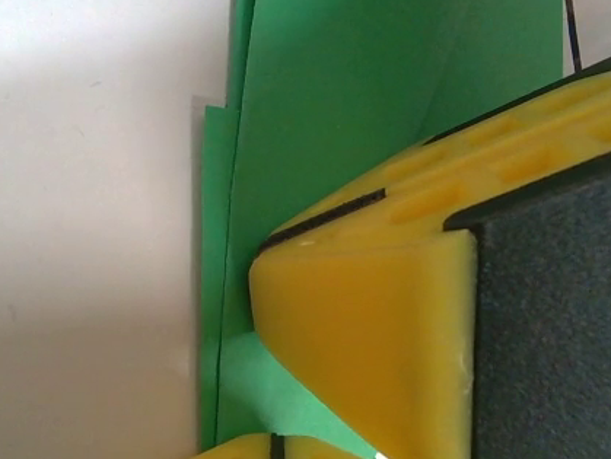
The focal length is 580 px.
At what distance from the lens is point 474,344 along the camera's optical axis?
62 mm

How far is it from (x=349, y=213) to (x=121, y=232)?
3.3 cm

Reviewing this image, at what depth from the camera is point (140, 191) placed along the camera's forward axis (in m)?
0.082

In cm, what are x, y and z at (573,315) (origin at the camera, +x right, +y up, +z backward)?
(2.7, -0.9, -5.8)

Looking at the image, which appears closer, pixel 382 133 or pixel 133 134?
pixel 133 134

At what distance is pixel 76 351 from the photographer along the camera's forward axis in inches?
3.00

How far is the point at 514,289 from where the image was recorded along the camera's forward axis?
0.059m

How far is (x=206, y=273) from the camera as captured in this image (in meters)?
0.088

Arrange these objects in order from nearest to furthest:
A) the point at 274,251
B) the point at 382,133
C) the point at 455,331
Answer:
the point at 455,331 < the point at 274,251 < the point at 382,133

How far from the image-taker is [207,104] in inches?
3.50

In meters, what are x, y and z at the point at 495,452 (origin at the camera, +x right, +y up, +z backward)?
(0.021, -0.025, -0.065)

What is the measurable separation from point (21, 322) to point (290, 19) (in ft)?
0.205

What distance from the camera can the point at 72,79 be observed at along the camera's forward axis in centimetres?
7.6

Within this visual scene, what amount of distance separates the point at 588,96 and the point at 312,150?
42 millimetres

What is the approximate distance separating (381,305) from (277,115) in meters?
0.040

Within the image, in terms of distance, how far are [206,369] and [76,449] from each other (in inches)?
0.86

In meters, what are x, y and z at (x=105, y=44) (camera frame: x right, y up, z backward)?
(-0.028, 0.026, -0.079)

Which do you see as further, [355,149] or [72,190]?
[355,149]

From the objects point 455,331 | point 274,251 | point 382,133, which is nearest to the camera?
point 455,331

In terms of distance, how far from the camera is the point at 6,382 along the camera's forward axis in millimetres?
70

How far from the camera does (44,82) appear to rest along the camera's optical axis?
74mm

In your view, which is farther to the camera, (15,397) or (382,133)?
(382,133)

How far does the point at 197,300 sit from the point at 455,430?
42 mm
